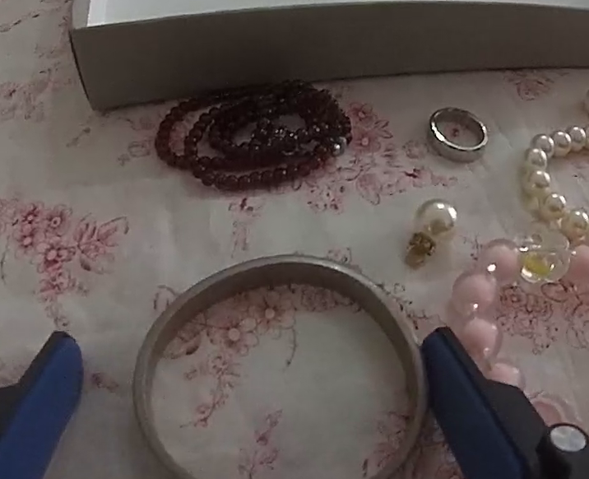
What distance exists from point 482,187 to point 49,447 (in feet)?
0.468

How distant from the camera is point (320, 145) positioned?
0.158m

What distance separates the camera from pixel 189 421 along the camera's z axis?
0.112 metres

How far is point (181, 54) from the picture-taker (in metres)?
0.154

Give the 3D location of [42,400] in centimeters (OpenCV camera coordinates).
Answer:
(-5.0, 3.3, 8.9)

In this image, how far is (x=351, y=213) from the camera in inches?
5.81

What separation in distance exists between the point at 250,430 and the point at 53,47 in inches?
6.87

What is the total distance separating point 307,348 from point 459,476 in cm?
5.0

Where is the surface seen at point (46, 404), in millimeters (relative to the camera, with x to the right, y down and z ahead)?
(-50, 34, 90)

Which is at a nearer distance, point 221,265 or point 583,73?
point 221,265

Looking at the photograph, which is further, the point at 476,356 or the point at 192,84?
the point at 192,84

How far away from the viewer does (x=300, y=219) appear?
0.146 meters

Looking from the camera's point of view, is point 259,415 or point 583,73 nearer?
point 259,415

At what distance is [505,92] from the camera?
0.606ft

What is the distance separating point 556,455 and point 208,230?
0.346ft

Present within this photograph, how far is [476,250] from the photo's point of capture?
14.3 centimetres

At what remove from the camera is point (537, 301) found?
5.29 inches
